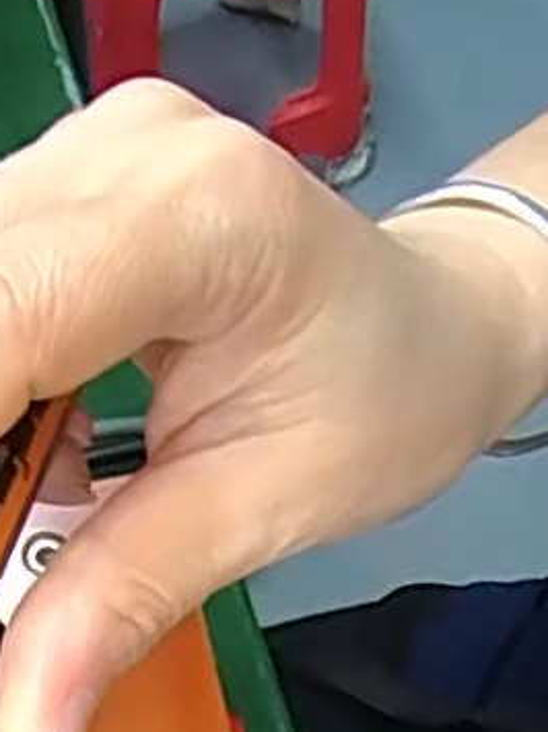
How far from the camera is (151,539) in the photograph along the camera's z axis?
158mm

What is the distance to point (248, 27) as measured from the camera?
5.519 ft

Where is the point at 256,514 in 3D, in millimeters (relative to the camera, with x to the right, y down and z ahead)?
(-2, 20, 167)

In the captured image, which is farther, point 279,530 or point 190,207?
point 279,530

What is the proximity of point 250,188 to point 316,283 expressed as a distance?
0.053 feet

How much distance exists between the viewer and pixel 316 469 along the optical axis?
0.561 feet

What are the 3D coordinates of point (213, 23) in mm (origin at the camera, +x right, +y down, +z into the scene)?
(-84, -455, 1692)

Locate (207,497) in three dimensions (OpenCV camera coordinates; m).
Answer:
(-0.009, 0.018, 0.165)

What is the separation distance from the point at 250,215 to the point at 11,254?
0.100ft

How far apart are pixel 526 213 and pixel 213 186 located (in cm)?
9.7

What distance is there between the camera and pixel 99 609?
0.487ft

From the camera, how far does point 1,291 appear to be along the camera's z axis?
0.133m

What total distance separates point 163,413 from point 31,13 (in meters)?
0.380

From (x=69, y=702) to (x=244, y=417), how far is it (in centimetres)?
4.7

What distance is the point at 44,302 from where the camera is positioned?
135 mm

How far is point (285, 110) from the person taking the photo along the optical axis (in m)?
1.356

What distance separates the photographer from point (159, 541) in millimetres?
159

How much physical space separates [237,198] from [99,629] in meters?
0.055

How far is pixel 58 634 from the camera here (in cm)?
14.5
